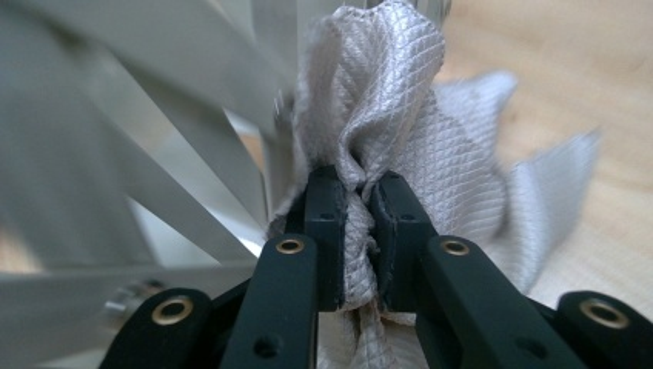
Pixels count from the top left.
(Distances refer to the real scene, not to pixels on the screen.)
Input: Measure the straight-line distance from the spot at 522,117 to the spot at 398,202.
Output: 13.5 centimeters.
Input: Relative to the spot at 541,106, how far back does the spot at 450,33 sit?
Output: 4.6 centimeters.
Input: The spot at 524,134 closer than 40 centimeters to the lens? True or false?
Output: True.
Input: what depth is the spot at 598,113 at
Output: 17.2 centimeters.
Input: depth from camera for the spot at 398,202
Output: 8.6 centimeters.
